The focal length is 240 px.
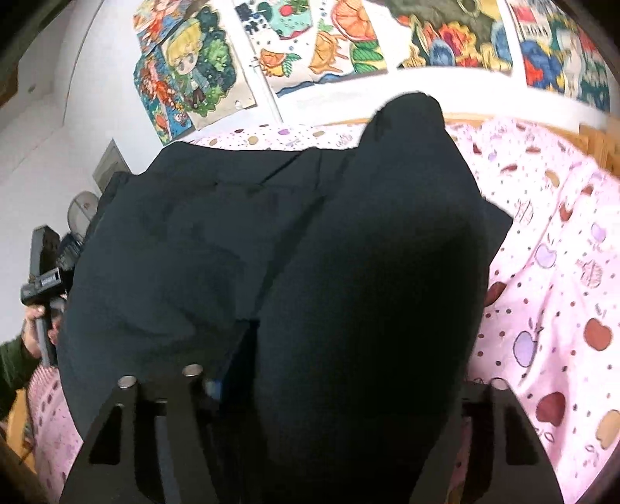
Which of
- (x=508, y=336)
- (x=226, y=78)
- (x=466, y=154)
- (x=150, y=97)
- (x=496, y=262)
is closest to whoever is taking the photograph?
(x=508, y=336)

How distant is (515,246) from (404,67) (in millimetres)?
402

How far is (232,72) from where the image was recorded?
418 millimetres

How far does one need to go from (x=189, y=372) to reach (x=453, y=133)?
0.994ft

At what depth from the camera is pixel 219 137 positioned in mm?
360

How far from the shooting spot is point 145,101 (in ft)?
1.824

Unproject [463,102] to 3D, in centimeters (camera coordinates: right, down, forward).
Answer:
(27.6, -28.8, 29.5)

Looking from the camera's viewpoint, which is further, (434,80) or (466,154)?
(434,80)

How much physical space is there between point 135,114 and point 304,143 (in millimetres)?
897

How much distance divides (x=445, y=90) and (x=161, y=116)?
83.8 cm

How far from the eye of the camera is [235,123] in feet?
1.755

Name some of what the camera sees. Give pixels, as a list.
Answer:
- bed [550, 271]

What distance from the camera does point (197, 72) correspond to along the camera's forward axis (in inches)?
17.15

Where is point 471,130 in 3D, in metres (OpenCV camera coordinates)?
(0.189, -0.154, 0.204)

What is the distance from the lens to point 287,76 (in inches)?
15.62

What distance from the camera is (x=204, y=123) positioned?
1.855ft

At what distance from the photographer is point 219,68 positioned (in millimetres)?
415

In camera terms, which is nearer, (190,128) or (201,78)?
(201,78)
